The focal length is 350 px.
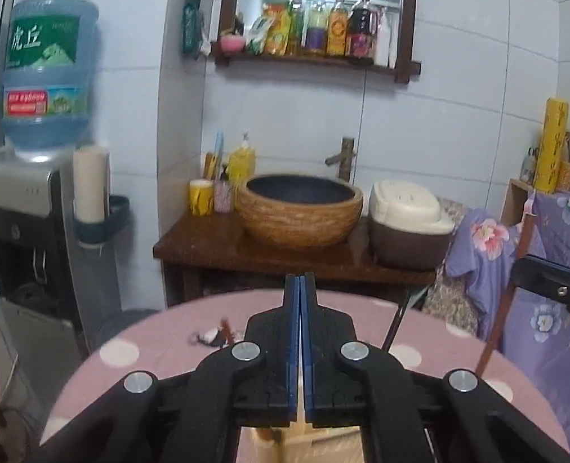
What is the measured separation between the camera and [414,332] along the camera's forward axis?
0.65 meters

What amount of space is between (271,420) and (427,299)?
0.96 m

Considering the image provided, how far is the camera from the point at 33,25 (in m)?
0.53

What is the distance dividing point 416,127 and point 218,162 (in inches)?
29.65

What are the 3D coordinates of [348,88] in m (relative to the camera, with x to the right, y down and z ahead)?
(0.229, -0.516, 1.161)

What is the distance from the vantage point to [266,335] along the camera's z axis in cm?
9.2

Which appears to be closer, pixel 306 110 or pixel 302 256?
pixel 302 256

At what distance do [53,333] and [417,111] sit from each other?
1.43 meters

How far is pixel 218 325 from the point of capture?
2.089 feet

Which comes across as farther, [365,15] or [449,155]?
[449,155]

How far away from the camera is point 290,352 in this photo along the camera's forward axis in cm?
8.7

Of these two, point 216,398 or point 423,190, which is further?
point 423,190

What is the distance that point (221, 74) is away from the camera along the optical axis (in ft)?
3.83

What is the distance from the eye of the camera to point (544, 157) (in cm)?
100.0

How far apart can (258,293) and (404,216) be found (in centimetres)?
39.8

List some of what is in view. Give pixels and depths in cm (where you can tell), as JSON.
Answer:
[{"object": "pink polka-dot table", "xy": [142, 364]}, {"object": "basin", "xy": [299, 210], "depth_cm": 88.8}, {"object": "water dispenser", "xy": [29, 234]}]

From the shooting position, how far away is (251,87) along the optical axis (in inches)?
46.55

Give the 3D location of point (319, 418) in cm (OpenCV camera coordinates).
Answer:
(0.7, 4.4, 7.1)
